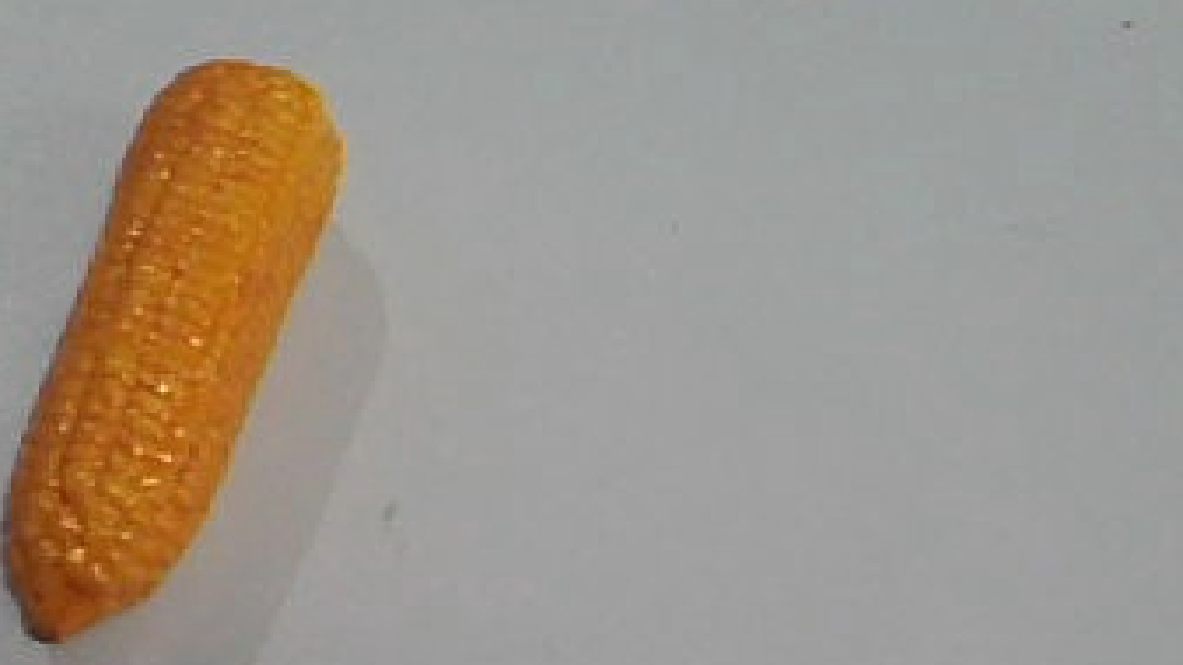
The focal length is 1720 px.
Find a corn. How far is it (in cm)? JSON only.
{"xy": [229, 169], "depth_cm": 35.8}
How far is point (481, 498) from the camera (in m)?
0.379
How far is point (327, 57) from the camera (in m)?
0.434
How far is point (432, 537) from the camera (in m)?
0.373
